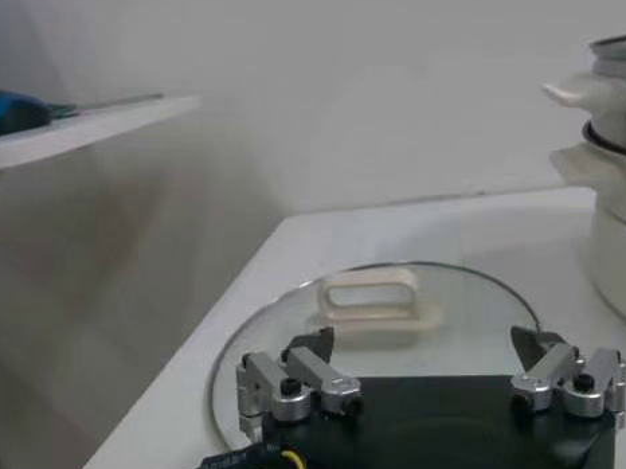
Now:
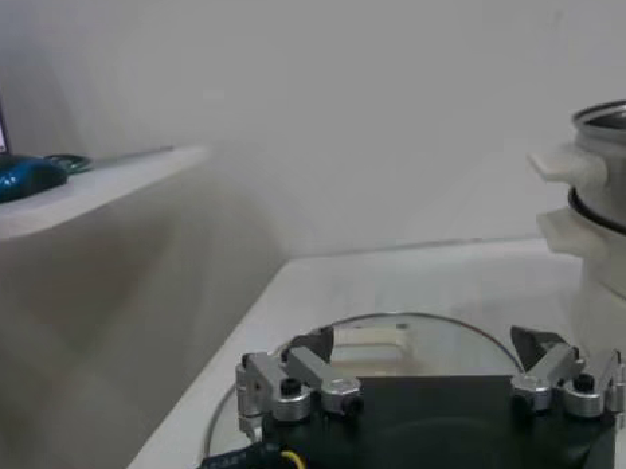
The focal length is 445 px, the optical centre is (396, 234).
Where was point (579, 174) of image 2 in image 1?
[600, 98]
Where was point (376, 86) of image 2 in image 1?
[376, 30]
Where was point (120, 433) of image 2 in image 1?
[121, 394]
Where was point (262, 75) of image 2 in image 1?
[255, 19]
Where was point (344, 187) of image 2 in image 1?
[343, 139]
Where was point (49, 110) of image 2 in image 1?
[29, 59]
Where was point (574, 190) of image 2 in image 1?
[590, 125]
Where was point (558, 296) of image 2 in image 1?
[566, 244]
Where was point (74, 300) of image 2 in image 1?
[68, 261]
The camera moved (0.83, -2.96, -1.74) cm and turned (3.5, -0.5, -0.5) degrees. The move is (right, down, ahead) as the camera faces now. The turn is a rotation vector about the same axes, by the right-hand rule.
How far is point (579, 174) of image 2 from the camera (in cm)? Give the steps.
Same point in image 1: (600, 98)
Lens distortion: small
Corrected for the turn = (600, 98) rotated by (-3.5, 0.5, 0.5) degrees = (602, 128)
Shift in y = 128 - 174 = -46 px
Pixels from centre = 128 - 234 = -106 px
Depth = (focal length · move down - pixels from centre · move ahead) / shift = (445 · (-2.96) - (-106) · (-1.74)) / (-46) = (-1317.2 - 184.44) / (-46) = -1501.64 / (-46) = 32.6 cm
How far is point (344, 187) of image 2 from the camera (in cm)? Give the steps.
Same point in image 1: (343, 139)
Lens distortion: small
Corrected for the turn = (343, 139) rotated by (-3.5, 0.5, 0.5) degrees = (348, 167)
Shift in y = 167 - 187 = -20 px
Pixels from centre = 167 - 234 = -67 px
Depth = (focal length · move down - pixels from centre · move ahead) / shift = (445 · (-2.96) - (-67) · (-1.74)) / (-20) = (-1317.2 - 116.58) / (-20) = -1433.78 / (-20) = 71.7 cm
